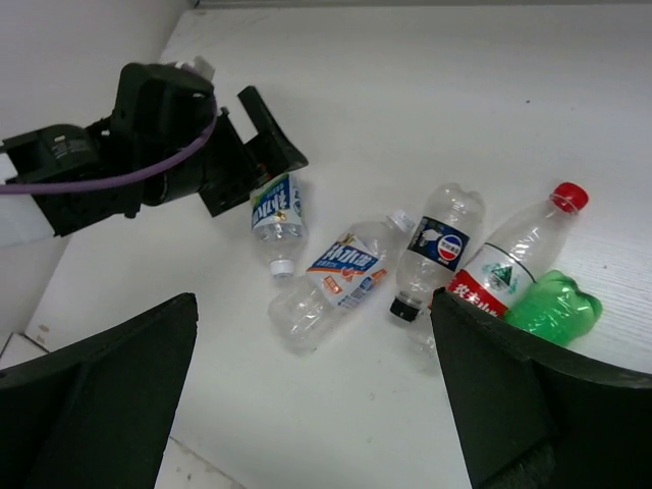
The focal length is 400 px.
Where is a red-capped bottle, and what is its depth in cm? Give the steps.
Position in the image: (524, 247)
Edges: (501, 225), (547, 270)
Size in pixels = √((547 − 501)² + (270 − 225)²) = 64 px
Real size ≈ 6.1 cm
Depth = focal length × real size / size in pixels = 400 × 6.1 / 64 = 38.1 cm
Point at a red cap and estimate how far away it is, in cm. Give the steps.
Position in the image: (568, 196)
Edges: (558, 186), (581, 209)
Size in pixels = √((581 − 558)² + (209 − 186)²) = 33 px
Real size ≈ 3.1 cm
Depth = focal length × real size / size in pixels = 400 × 3.1 / 33 = 37.6 cm
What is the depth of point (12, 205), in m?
0.283
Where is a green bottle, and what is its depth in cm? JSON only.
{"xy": [555, 311], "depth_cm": 35.8}
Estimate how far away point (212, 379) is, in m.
0.537
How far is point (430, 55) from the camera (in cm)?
55.5
